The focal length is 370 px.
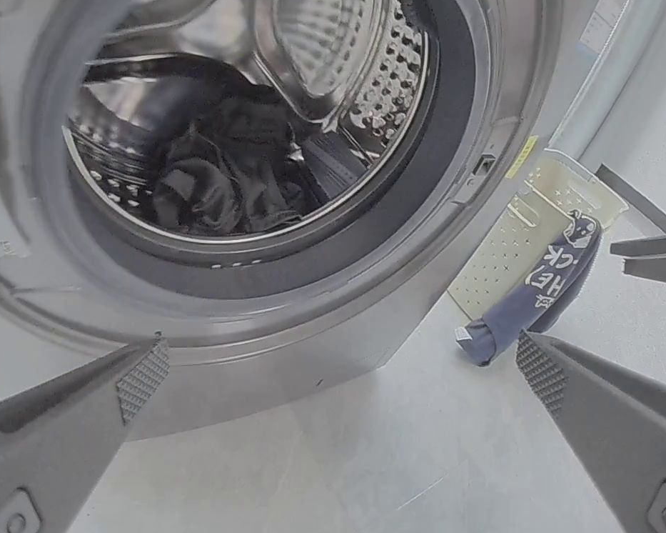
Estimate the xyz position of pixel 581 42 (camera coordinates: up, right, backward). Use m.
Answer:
(0.185, 0.227, -0.250)

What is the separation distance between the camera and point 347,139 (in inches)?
21.98

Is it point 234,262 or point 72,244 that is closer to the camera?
point 72,244

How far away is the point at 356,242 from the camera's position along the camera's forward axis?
370mm

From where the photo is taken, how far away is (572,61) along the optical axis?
265 millimetres

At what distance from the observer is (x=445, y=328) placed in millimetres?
833

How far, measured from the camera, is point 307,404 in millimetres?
623

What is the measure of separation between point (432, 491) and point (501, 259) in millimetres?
454

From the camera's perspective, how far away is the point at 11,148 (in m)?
0.136

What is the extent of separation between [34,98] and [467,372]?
813 mm

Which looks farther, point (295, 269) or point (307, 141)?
point (307, 141)

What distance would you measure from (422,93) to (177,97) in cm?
32.8

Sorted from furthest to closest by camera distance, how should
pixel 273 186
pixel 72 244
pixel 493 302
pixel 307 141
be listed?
pixel 493 302 > pixel 307 141 > pixel 273 186 > pixel 72 244

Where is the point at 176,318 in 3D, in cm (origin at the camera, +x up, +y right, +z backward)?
(-4.7, -12.7, -30.0)

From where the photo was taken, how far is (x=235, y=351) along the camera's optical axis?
38.1 centimetres

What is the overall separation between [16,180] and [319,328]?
0.326 metres

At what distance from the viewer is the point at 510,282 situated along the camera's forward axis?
0.739 metres

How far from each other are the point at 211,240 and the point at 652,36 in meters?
2.418

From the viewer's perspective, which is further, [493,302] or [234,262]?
[493,302]

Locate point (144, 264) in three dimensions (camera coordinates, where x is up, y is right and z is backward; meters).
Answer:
(-0.004, -0.144, -0.273)

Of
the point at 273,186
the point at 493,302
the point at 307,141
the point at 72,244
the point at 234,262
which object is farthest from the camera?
the point at 493,302

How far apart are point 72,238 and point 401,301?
37.1 cm

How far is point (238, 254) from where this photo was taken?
1.185 ft
